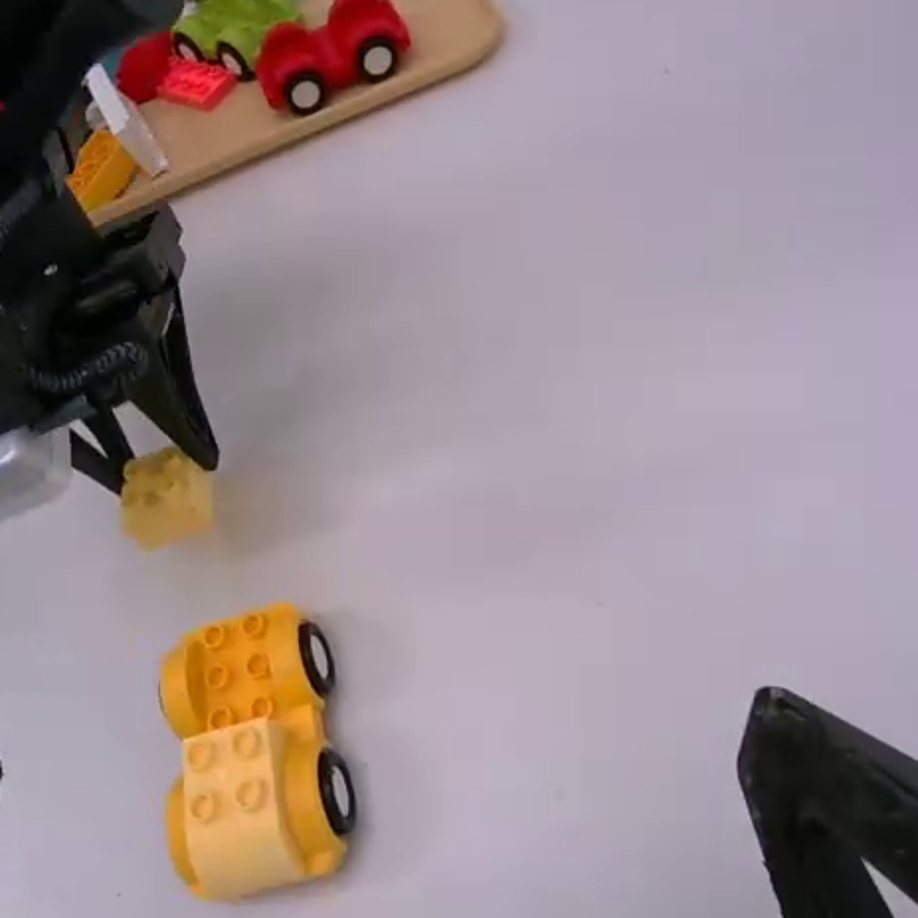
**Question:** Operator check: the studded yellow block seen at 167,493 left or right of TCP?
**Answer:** left

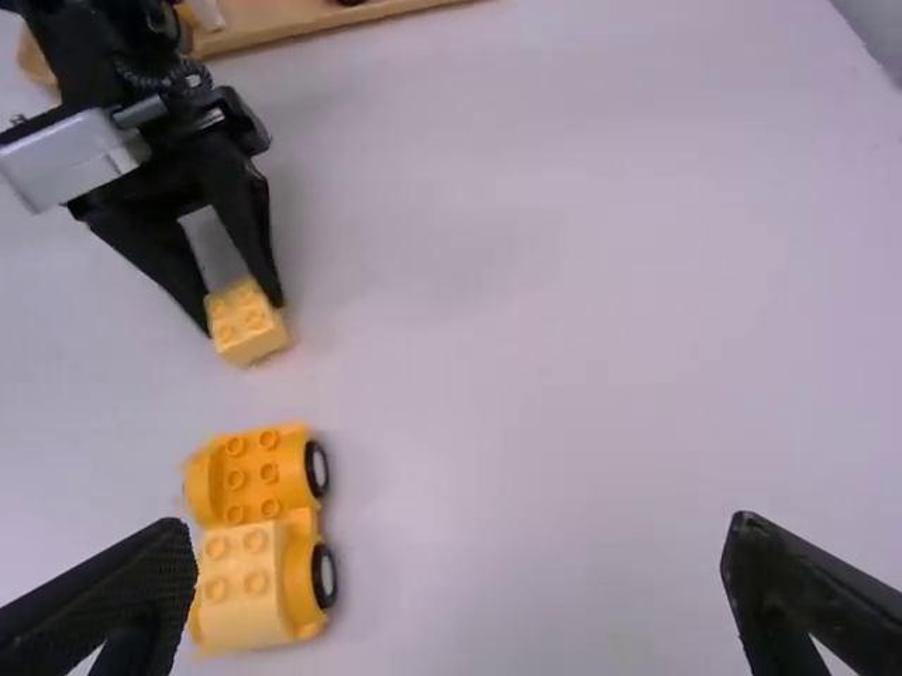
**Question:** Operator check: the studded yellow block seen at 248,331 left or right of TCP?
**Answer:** left

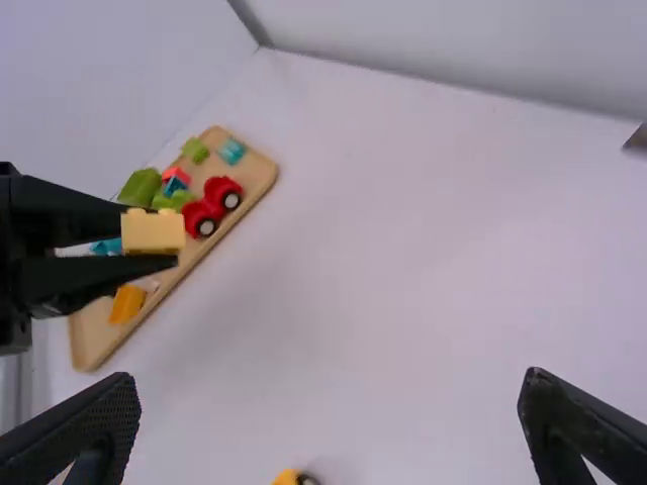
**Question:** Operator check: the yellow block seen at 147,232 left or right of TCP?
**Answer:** left

